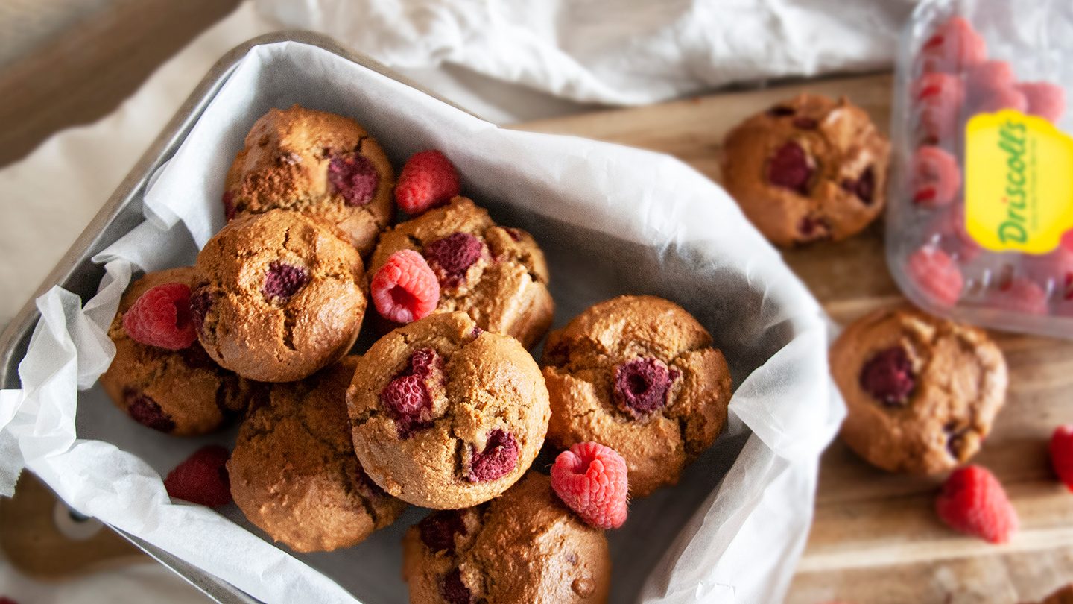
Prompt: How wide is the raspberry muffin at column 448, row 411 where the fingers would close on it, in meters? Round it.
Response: 0.06 meters

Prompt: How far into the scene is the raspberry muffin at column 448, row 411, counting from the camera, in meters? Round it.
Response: 0.34 meters

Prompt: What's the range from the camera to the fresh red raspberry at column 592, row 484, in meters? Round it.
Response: 0.34 meters

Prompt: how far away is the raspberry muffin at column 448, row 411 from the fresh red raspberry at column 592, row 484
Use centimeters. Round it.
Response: 5 centimeters

